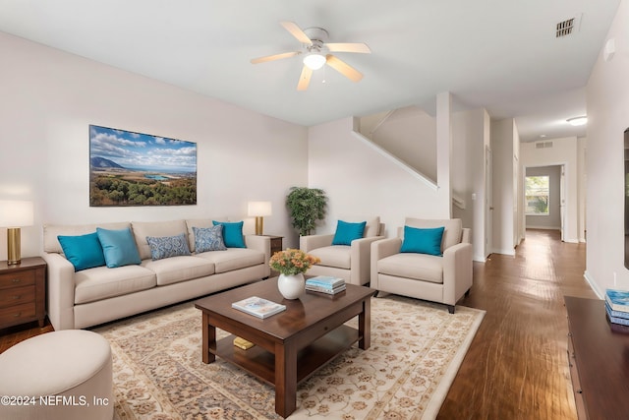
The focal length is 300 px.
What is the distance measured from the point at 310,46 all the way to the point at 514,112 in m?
4.82

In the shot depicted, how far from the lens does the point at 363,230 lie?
452 centimetres

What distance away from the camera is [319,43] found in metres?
2.85

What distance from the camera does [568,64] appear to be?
3607mm

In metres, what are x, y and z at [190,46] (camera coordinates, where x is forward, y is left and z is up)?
(3.11, 1.27, 1.66)

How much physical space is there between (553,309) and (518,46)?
2.74m

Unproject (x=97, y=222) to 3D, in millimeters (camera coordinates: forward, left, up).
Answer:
(3463, 2464, -145)

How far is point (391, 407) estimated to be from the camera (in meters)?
1.69

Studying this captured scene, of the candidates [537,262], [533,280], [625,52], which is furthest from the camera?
[537,262]

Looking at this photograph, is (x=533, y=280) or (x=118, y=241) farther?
(x=533, y=280)

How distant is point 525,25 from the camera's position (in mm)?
2787

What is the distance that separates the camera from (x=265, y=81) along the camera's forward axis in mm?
3945

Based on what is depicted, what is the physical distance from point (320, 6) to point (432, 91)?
2.57 meters

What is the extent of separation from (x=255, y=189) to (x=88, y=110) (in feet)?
8.19

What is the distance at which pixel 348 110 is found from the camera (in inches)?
208

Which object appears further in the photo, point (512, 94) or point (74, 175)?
point (512, 94)

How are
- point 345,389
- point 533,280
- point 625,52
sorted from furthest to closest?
point 533,280
point 625,52
point 345,389

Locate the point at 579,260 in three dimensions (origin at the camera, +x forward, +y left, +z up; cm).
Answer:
(560, -487, -92)

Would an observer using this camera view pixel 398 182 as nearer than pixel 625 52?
No

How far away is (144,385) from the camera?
1.92 meters

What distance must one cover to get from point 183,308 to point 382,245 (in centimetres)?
234

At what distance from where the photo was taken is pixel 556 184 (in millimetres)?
11148

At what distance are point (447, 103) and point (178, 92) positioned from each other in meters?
3.82
